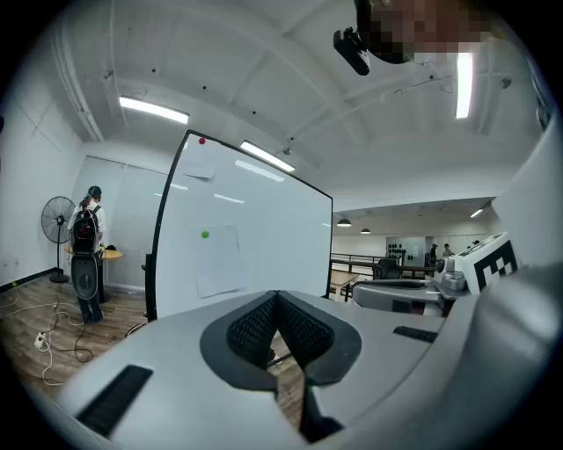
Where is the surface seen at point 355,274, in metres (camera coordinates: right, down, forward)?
(1.752, 1.165, 2.747)

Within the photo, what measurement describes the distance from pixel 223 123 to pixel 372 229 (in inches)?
241.41

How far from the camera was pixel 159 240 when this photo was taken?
0.394 metres

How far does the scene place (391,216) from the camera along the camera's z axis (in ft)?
14.700

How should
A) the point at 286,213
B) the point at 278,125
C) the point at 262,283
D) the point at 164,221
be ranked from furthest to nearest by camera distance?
the point at 278,125 > the point at 286,213 > the point at 262,283 > the point at 164,221

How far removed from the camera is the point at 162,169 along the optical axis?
2743 millimetres

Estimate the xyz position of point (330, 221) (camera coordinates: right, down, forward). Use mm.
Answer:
(445, -34, 1145)

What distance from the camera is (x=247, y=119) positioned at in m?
2.369

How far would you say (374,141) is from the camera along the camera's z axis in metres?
2.727

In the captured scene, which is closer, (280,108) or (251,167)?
(251,167)

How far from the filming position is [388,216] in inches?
178.78

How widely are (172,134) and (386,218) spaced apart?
7.550m

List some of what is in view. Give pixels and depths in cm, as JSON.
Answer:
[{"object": "board", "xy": [265, 238], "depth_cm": 69.8}, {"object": "paper", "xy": [218, 261], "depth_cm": 53.3}]

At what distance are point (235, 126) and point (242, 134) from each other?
0.937 ft

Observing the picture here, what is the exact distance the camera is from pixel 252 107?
6.904 ft

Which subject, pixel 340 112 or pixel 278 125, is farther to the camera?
pixel 278 125

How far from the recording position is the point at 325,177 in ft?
13.159

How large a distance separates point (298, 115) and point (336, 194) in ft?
8.515
